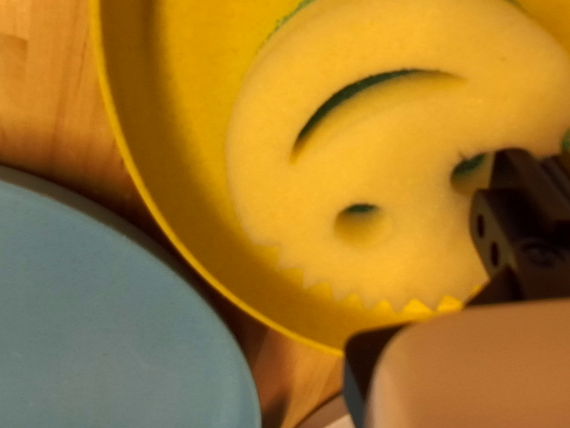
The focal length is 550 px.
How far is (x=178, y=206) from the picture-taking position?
0.19 m

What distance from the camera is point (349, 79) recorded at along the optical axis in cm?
13.9

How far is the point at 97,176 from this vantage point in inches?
7.79

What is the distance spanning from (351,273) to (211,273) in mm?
51

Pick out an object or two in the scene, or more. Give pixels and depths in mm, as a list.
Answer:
- sponge (396,148): 146 mm

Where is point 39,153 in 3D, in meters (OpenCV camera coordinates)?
(-0.085, -0.021, 0.192)

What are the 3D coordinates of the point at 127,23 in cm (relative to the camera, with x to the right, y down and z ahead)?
(-4.5, -5.4, 15.6)

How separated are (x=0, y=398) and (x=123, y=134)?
0.530ft

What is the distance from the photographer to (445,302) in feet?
0.62

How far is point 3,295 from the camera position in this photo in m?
0.22

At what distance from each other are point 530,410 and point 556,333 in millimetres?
14

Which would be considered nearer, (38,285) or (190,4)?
(190,4)

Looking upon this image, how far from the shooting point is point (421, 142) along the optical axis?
14.5cm

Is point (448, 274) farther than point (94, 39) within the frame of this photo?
Yes

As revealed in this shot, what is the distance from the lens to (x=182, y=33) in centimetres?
16.9

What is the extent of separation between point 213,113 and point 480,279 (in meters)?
0.10

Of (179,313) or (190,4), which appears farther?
(179,313)

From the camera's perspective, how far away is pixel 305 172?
0.15 m
